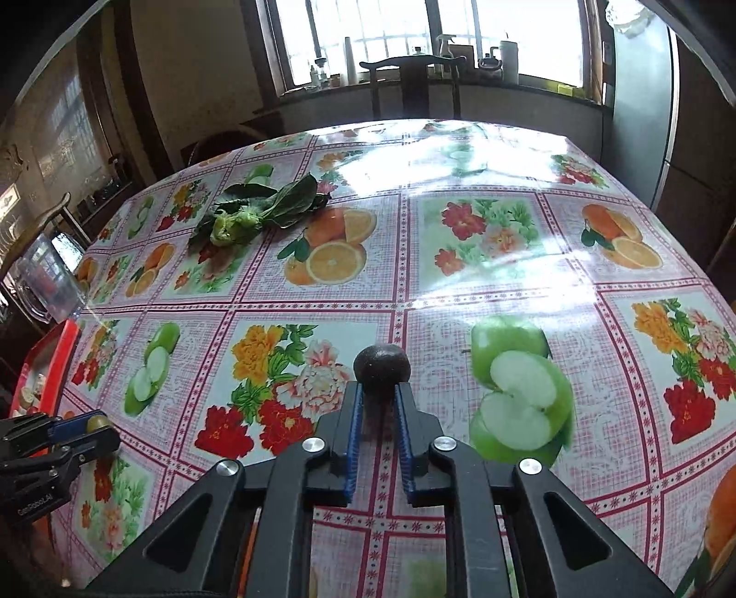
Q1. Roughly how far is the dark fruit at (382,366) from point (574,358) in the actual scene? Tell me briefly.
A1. Around 9.6 cm.

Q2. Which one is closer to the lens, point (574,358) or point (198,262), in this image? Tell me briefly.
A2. point (574,358)

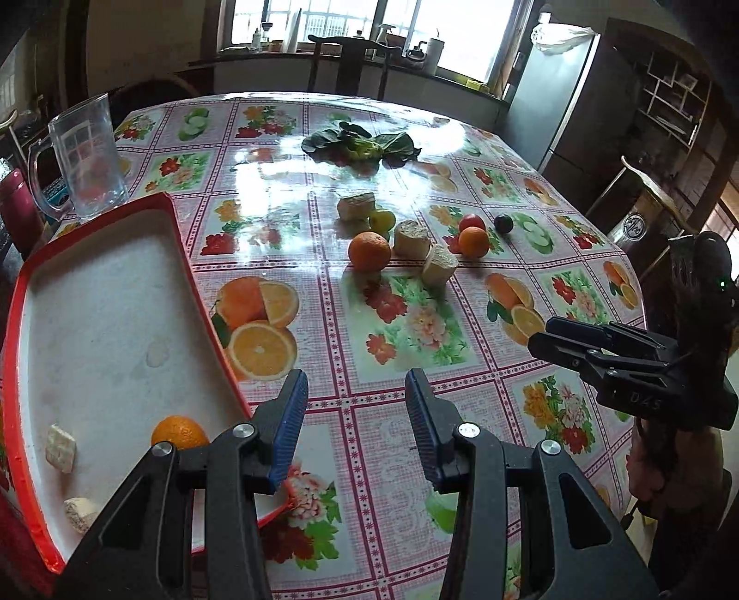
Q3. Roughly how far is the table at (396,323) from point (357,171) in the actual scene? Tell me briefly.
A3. Around 24.1 cm.

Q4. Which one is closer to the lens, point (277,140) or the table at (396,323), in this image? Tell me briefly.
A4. the table at (396,323)

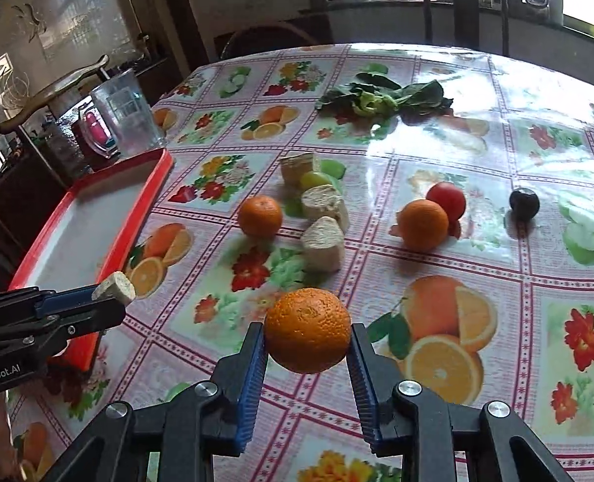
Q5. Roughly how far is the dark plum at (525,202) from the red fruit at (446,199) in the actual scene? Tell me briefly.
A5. Around 7.1 cm.

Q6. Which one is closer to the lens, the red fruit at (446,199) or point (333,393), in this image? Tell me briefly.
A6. point (333,393)

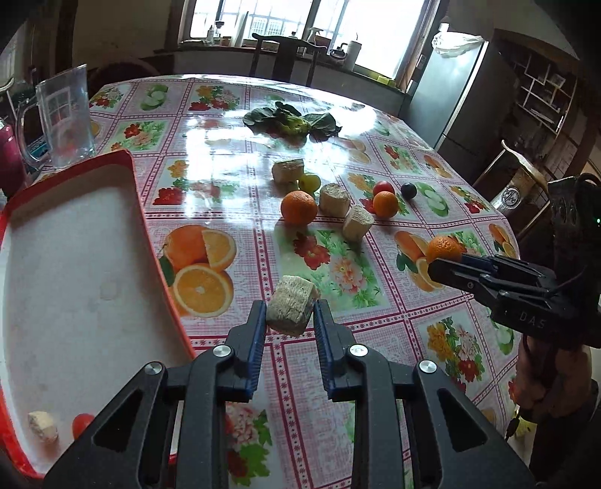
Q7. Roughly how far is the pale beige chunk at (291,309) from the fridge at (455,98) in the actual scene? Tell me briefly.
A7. Around 167.9 cm.

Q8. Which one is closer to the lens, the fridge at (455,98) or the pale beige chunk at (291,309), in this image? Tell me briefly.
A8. the pale beige chunk

